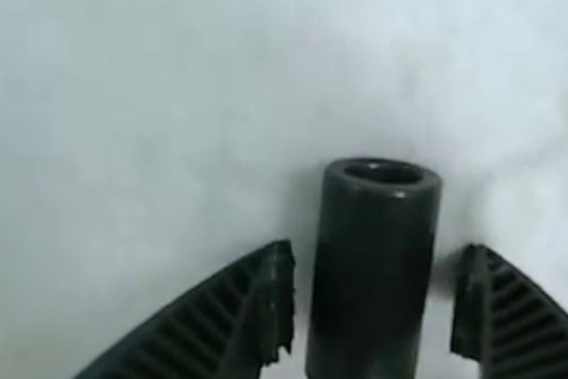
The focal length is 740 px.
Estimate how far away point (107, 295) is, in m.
0.137
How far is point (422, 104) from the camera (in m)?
0.124
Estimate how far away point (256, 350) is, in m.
0.120
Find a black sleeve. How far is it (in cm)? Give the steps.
Location: (372, 313)
Edge pixels: (312, 274), (427, 288)
Size in pixels = √((427 - 312)² + (288 - 274)²) = 116 px
True size ≈ 2.0 cm
Distance from the camera = focal length × true size / size in pixels = 740 × 2.0 / 116 = 12.8 cm
